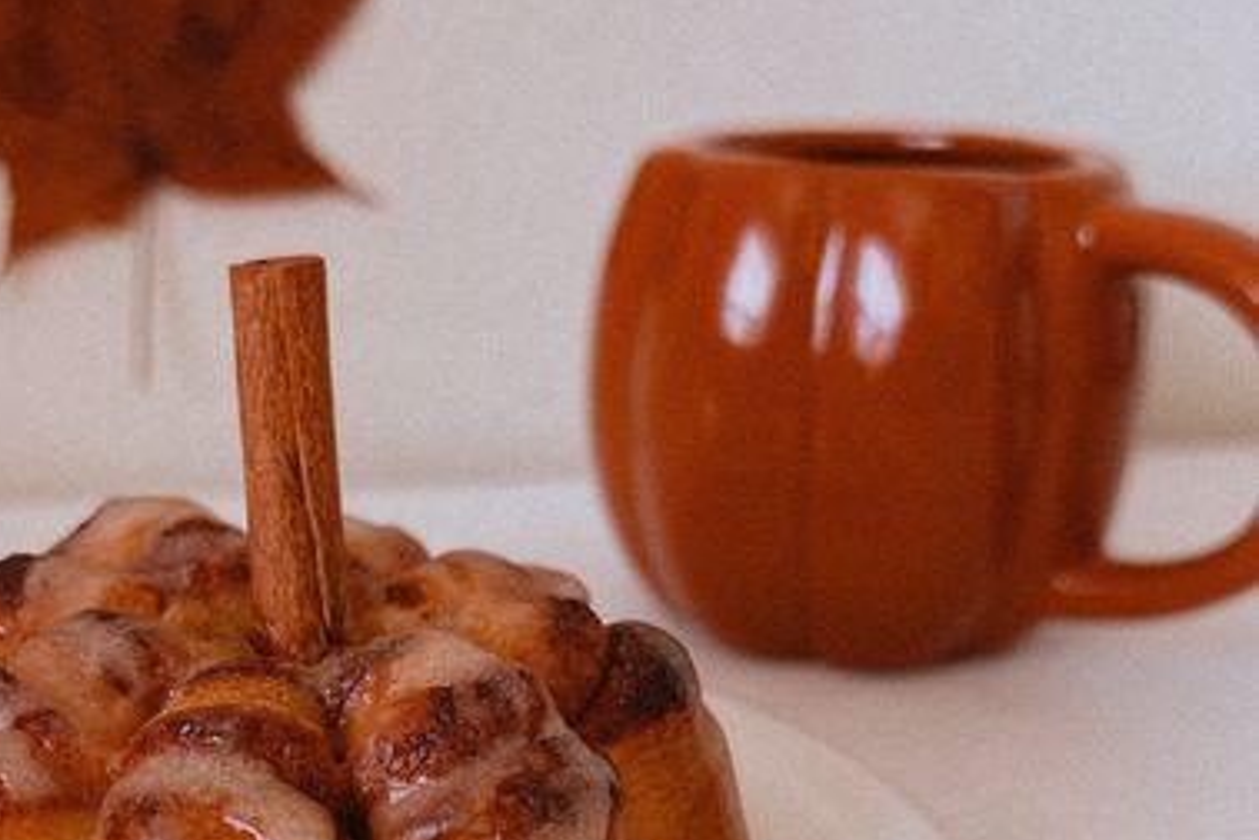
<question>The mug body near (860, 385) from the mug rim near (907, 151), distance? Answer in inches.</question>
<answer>2.5 in</answer>
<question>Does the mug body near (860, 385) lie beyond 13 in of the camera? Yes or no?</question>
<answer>Yes</answer>
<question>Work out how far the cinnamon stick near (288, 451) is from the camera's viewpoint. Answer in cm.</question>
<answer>41.0 cm</answer>
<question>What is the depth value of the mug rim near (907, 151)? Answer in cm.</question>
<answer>56.2 cm</answer>
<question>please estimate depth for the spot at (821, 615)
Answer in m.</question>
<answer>0.540 m</answer>
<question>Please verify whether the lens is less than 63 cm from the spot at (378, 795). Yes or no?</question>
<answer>Yes</answer>
